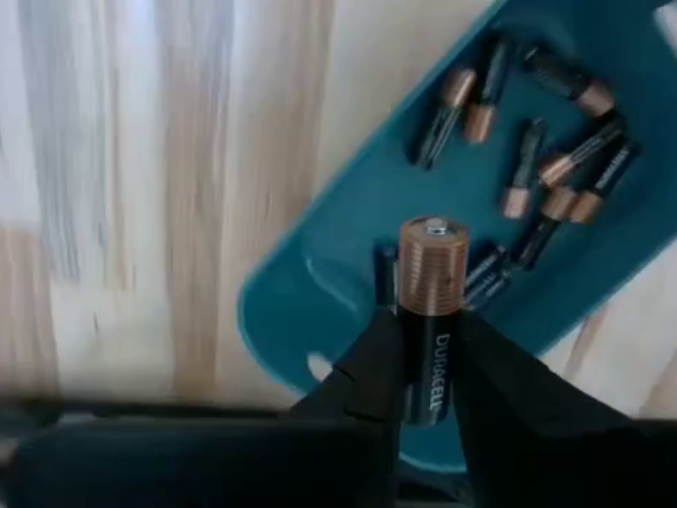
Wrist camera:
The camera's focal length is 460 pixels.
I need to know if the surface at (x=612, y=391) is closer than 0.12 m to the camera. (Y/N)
N.

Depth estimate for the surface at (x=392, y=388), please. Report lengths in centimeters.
7.2

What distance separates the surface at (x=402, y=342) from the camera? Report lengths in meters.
0.088

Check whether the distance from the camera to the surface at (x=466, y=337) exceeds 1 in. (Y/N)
Y.

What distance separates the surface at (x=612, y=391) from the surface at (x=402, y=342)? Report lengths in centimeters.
29.3

